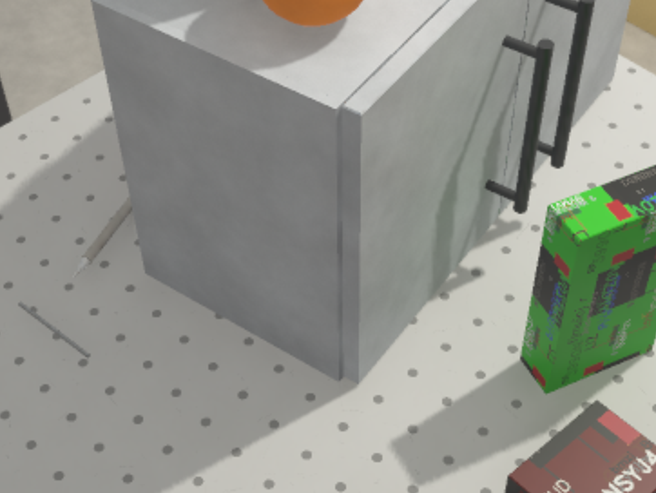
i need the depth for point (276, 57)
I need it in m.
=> 0.730 m
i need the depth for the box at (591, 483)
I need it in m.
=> 0.804 m
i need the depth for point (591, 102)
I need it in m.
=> 1.091 m
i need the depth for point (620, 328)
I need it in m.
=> 0.867 m
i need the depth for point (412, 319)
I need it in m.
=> 0.931 m
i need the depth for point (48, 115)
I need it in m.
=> 1.104 m
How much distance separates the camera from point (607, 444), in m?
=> 0.824 m
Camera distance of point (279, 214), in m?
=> 0.800 m
